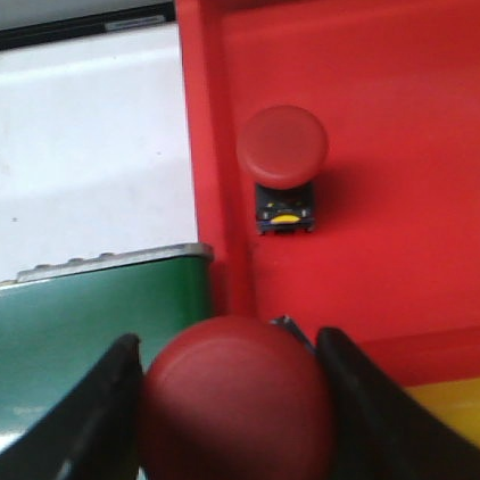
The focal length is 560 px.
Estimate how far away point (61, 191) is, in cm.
32.7
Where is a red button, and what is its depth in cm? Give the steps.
Pixel: (282, 141)
Endpoints: (237, 147), (327, 147)
Apparent span = 327 − 237 = 90 px
Real span ≈ 3.8 cm
Distance = focal length × real span ÷ apparent span = 560 × 3.8 ÷ 90 = 23.6 cm
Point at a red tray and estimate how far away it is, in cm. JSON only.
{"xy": [447, 84], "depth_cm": 32.2}
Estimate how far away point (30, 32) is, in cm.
36.5
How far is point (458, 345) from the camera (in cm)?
24.9
